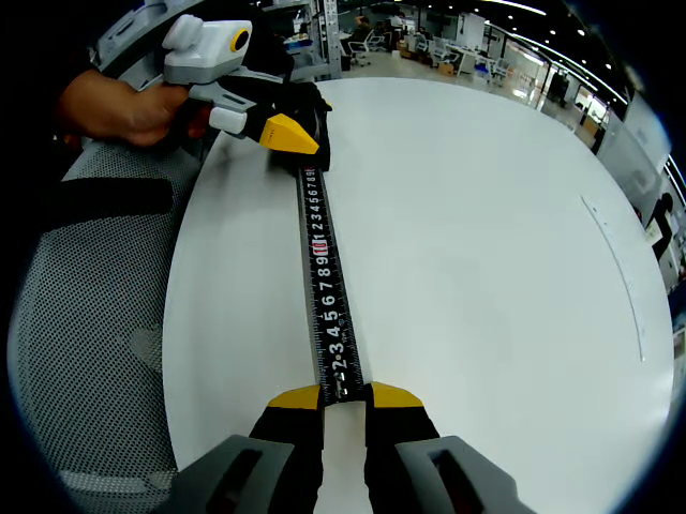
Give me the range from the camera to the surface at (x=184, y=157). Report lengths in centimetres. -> Approximately 23.5 cm.
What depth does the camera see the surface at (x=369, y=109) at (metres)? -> That's 0.264 m.
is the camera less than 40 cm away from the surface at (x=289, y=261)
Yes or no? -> Yes
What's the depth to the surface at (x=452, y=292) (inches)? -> Roughly 5.7 in from the viewpoint.
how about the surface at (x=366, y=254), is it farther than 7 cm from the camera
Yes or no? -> Yes
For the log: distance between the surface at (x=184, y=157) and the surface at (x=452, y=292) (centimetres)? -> About 36.4 cm, straight-line.
